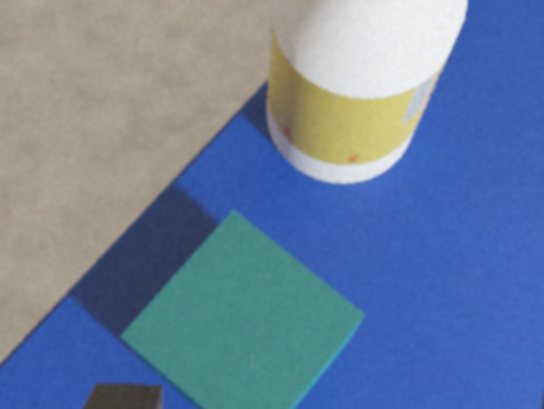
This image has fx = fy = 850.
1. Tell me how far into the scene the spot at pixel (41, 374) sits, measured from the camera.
0.253 meters
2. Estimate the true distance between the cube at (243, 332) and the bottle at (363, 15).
0.082 meters
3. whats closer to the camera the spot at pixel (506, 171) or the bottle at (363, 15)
the bottle at (363, 15)
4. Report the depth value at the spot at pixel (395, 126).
0.240 meters
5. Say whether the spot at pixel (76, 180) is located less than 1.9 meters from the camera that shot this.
yes
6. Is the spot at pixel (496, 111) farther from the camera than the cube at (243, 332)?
yes
